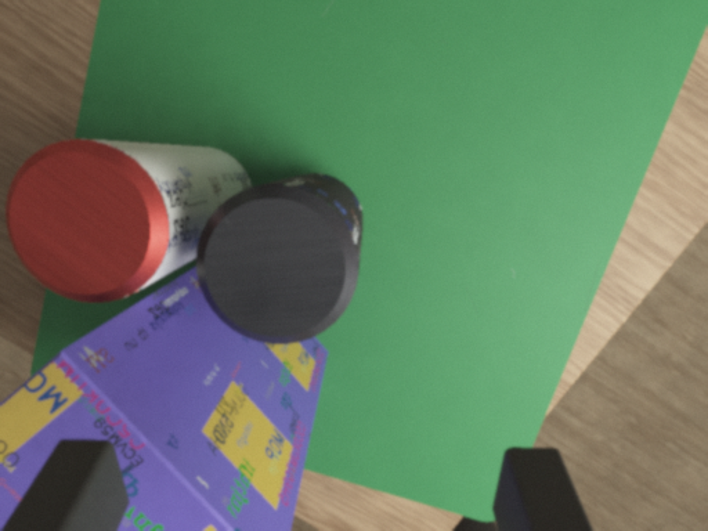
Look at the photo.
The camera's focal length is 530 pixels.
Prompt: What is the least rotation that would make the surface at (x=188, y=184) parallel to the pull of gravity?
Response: 0°

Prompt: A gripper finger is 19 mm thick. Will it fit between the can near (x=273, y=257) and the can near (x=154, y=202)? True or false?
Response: false

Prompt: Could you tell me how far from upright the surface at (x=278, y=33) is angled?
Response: 90°

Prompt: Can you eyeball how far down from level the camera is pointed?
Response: 78°

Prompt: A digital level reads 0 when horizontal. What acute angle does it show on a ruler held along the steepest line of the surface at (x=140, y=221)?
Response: 0°

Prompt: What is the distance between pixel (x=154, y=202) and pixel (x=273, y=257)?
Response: 41 mm

